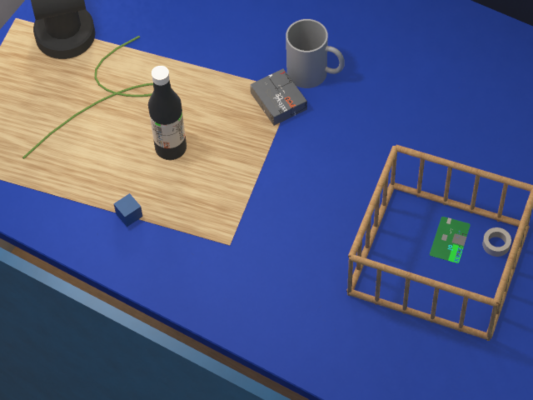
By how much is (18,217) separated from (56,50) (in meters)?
0.363

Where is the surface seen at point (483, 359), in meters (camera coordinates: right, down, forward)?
(0.370, 0.272, 2.514)

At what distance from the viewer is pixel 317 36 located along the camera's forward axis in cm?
280.0

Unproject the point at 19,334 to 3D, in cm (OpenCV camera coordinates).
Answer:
(-43.7, 23.8, 260.5)

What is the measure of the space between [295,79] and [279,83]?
0.124 feet

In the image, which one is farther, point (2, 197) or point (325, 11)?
point (325, 11)

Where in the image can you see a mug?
(309, 53)

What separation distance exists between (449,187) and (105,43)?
75.1 centimetres

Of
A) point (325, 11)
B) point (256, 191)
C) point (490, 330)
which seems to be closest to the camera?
point (490, 330)

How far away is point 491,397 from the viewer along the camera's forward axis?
2476mm

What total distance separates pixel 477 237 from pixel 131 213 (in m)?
0.624

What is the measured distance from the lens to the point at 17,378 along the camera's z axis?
282.7 cm

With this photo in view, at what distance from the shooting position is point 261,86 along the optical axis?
279.3cm

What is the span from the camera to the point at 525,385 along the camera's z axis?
248.7cm

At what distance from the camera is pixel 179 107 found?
263.6 centimetres

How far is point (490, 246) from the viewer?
261.0cm

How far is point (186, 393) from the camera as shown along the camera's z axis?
7.821 feet

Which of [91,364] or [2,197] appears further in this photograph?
[2,197]
